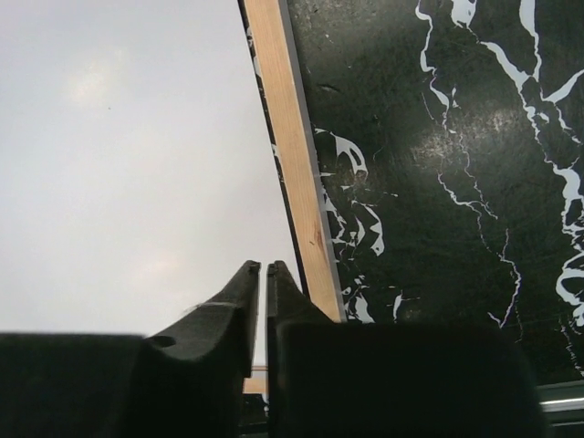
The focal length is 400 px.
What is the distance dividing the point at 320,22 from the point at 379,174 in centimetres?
8.6

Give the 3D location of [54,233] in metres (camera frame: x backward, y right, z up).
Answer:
(-0.293, -0.180, -0.011)

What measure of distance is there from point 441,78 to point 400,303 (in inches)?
5.47

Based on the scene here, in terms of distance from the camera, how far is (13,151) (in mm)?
269

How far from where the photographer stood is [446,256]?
240 millimetres

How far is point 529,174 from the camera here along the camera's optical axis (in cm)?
21.2

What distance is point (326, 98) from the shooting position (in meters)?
0.216

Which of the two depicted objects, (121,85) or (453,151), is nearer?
(453,151)

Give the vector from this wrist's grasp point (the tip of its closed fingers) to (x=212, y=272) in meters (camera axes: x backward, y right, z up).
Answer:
(-0.131, -0.045, -0.019)

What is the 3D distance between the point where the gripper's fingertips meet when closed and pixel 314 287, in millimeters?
102

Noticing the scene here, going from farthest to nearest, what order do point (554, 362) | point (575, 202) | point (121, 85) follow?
1. point (554, 362)
2. point (121, 85)
3. point (575, 202)

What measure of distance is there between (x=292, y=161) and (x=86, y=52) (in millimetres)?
139

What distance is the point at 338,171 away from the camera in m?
0.231

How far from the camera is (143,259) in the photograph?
0.941ft

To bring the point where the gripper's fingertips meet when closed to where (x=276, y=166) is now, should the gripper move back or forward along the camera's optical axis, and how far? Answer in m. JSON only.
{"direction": "forward", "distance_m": 0.087}

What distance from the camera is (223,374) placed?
0.260ft

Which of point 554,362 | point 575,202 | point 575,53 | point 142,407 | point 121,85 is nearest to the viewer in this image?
point 142,407

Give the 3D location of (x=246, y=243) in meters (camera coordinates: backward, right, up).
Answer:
(-0.264, -0.030, -0.016)

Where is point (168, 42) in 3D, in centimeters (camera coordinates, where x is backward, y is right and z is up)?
(-21.9, -6.9, 9.9)

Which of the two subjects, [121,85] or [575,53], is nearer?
[575,53]

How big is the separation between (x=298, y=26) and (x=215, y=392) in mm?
186

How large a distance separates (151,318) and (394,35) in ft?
0.855

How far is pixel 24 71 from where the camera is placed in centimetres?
24.3

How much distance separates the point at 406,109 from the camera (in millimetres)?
210

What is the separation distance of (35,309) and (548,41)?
0.406 meters

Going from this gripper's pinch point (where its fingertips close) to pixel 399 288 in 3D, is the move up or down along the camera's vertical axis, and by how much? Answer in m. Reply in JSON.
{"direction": "down", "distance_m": 0.026}

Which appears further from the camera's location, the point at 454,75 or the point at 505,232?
the point at 505,232
